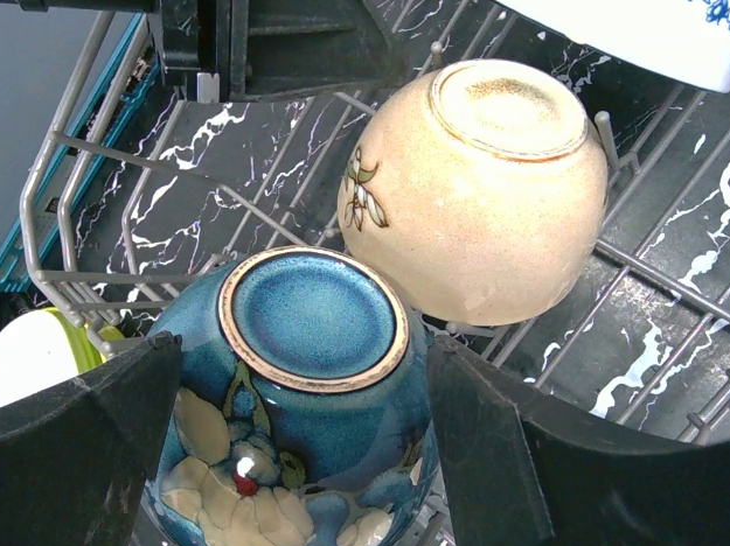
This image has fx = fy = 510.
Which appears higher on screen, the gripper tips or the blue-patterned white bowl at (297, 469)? the gripper tips
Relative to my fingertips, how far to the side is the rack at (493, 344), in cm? right: 10.7 cm
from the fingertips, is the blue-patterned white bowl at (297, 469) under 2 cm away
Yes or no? no
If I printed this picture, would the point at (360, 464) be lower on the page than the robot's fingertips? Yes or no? yes
